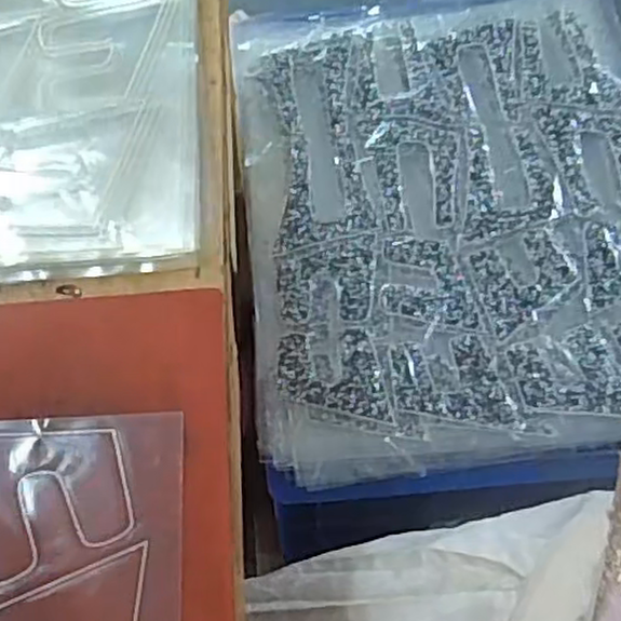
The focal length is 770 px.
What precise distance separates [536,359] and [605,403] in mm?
72

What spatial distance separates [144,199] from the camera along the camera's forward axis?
54.9 cm

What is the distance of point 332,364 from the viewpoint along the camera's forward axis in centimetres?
74.0

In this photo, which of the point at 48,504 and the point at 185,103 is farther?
the point at 185,103

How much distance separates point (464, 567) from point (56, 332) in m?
0.333

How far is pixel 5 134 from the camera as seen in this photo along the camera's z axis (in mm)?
577

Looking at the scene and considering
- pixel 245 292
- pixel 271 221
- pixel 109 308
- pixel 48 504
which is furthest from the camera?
pixel 245 292

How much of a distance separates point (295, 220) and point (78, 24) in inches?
11.46

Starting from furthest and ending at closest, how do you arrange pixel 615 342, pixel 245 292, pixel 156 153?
1. pixel 245 292
2. pixel 615 342
3. pixel 156 153

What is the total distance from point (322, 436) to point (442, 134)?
1.226ft

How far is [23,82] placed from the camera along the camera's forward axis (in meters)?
0.600

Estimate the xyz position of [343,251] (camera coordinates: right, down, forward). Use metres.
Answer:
(0.033, -0.060, 0.797)

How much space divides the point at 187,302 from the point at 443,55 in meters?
0.560

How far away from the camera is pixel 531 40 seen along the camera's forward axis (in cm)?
93.4

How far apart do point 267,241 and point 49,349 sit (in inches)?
13.78

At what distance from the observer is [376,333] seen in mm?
754

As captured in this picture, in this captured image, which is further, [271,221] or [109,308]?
[271,221]

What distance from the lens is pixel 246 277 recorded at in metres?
0.905

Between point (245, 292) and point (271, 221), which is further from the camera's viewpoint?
point (245, 292)

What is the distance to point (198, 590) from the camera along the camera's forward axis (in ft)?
1.434

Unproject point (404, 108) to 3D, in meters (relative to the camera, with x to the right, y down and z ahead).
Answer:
(0.105, -0.228, 0.887)

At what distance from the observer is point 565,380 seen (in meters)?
0.723

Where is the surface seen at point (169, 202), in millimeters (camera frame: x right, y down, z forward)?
(-102, -77, 550)
